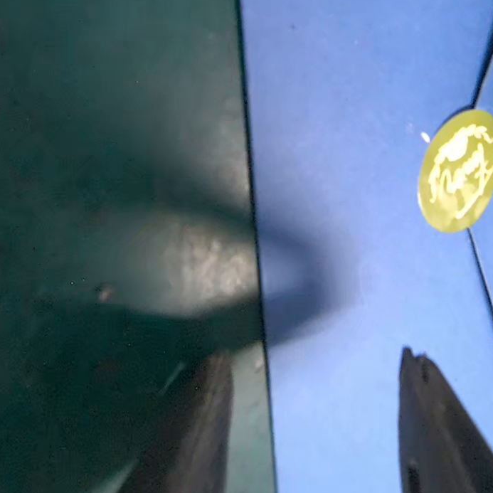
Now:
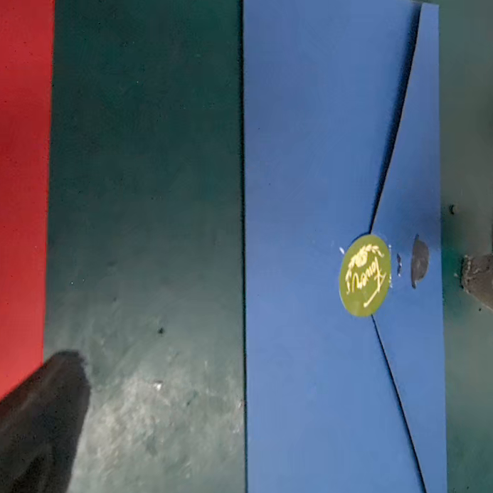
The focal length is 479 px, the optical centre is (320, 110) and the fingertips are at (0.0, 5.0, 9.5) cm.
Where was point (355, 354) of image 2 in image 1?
[438, 283]
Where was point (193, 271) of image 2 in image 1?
[158, 188]
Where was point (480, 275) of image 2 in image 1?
out of view
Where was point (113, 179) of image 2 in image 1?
out of view
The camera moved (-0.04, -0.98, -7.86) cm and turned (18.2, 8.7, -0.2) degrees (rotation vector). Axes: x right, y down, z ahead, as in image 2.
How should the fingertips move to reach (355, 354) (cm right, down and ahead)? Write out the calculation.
In image 1: (438, 283)
Lens distortion: small
Corrected for the turn = (438, 283) rotated by (-18.2, -8.7, 0.2) degrees = (376, 477)
Parallax in y = 477 - 354 = 123 px
Pixels from centre = 477 - 110 = 367 px
Depth = (focal length * move down - pixels from centre * move ahead) / parallax = (479 * (-0.98) - 367 * (-7.86)) / 123 = (-469.42 - (-2884.62)) / 123 = 2415.2 / 123 = 19.6 cm
Right of the camera ≈ 1.4 cm
Down from the camera ≈ 9.4 cm
Offset = (right, down, depth) - fingertips = (1.4, 9.4, 19.6) - (0.0, 5.0, 9.5) = (1.4, 4.4, 10.1) cm
Between the fingers? no
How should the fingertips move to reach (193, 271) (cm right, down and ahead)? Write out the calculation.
In image 1: (158, 188)
Lens distortion: small
Corrected for the turn = (158, 188) rotated by (-18.2, -8.7, 0.2) degrees = (45, 371)
Parallax in x = 45 - 193 = -148 px
Pixels from centre = 45 - 320 = -275 px
Depth = (focal length * move right - pixels from centre * move ahead) / parallax = (479 * (-0.04) - (-275) * (-7.86)) / (-148) = (-19.16 - 2161.5) / (-148) = -2180.66 / (-148) = 14.7 cm
Right of the camera ≈ -3.9 cm
Down from the camera ≈ 4.6 cm
Offset = (right, down, depth) - fingertips = (-3.9, 4.6, 14.7) - (0.0, 5.0, 9.5) = (-3.9, -0.4, 5.2) cm
Between the fingers? no
